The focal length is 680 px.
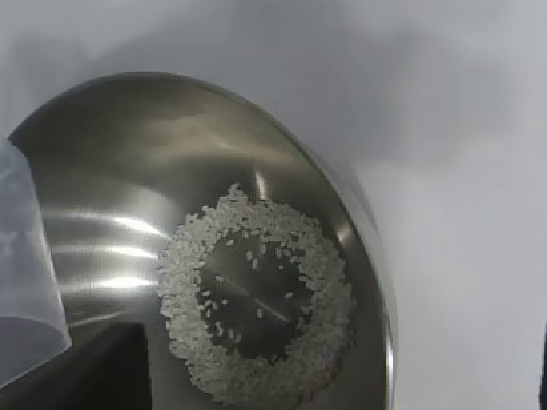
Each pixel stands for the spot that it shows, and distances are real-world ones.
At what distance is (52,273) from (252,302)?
72 mm

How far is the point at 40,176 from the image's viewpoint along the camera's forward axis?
0.744 ft

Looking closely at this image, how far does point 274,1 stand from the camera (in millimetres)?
267

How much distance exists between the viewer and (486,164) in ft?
0.77

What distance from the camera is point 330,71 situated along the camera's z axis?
0.26 meters

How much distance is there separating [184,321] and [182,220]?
0.04 meters

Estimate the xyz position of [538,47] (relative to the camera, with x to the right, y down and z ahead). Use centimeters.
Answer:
(9.1, -5.4, 22.8)

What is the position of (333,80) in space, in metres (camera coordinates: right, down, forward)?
(0.023, -0.047, 0.257)

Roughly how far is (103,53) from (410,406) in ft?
0.62

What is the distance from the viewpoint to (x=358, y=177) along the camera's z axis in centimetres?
25.3

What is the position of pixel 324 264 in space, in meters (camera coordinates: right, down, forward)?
(0.019, 0.022, 0.253)

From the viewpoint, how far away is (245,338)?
265 mm

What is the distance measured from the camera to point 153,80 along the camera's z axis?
0.20 meters

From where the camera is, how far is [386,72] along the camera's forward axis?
9.81 inches

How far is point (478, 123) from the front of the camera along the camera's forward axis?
23.6 cm

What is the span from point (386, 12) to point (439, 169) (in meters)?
0.06

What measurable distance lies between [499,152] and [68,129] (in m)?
0.14

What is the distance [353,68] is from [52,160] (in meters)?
0.11
